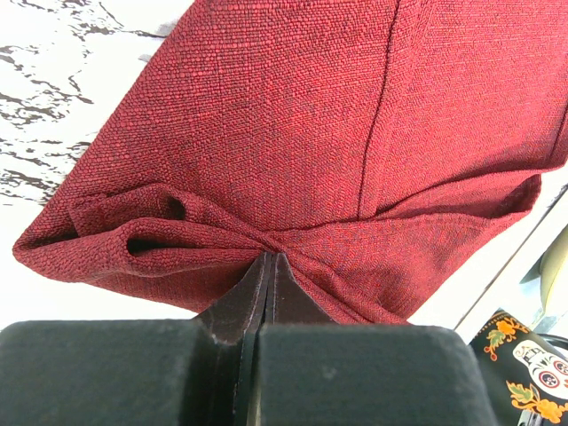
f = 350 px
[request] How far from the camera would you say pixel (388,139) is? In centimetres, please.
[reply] The camera is 15.4 centimetres from pixel (388,139).
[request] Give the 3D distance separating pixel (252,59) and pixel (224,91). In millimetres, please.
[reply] 13 millimetres or so.
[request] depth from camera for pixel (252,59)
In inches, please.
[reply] 4.2 inches.
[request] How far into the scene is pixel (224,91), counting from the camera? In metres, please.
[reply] Approximately 0.109 metres.
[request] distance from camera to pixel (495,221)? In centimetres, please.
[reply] That's 21.6 centimetres.
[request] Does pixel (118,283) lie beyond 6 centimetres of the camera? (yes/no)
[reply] Yes
